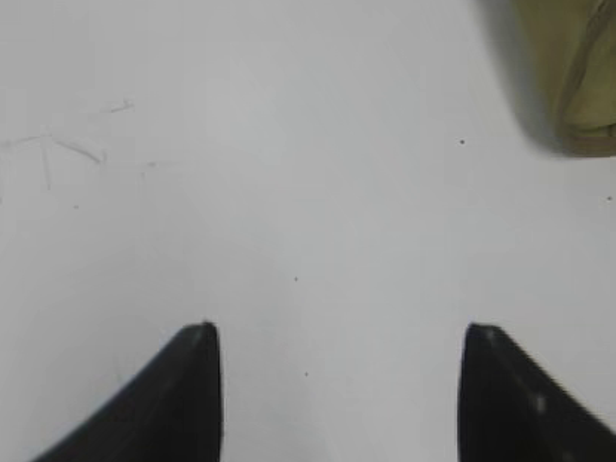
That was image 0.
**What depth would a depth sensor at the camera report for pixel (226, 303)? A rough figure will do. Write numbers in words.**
Three hundred sixty-four millimetres

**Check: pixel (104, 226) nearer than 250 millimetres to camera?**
Nope

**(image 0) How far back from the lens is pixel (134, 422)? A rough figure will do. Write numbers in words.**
Eighty-seven millimetres

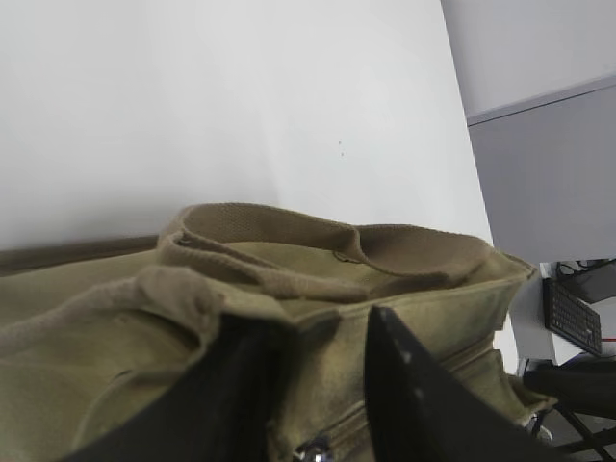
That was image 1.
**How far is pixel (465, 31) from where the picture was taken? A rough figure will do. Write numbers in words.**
Seven hundred twenty-two millimetres

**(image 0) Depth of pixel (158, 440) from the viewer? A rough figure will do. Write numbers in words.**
Eighty-five millimetres

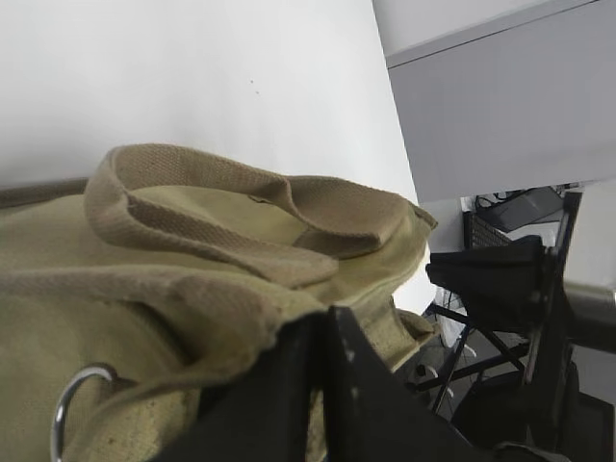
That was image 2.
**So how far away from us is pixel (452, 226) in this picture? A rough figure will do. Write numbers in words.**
One thousand three hundred sixteen millimetres

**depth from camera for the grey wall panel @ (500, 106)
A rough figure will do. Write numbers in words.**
One thousand one hundred twenty-three millimetres

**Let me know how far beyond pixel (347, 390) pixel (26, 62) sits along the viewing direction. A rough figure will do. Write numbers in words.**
Two hundred seven millimetres

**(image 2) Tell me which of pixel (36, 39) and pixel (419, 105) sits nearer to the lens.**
Pixel (36, 39)

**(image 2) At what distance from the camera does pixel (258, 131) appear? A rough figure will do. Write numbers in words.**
Four hundred forty-six millimetres

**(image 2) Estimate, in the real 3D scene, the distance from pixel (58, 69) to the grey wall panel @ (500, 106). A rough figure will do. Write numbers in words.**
One thousand thirty-seven millimetres

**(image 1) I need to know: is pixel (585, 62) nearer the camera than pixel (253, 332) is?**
Nope

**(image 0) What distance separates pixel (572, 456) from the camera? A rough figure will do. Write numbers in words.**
Eighty-one millimetres

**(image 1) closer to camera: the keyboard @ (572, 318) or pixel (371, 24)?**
Pixel (371, 24)

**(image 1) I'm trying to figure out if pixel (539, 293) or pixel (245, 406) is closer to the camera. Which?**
Pixel (245, 406)

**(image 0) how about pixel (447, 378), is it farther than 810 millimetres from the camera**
Nope

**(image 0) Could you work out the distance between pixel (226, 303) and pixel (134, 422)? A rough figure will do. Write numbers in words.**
Two hundred seventy-eight millimetres

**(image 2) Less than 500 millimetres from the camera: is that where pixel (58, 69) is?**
Yep

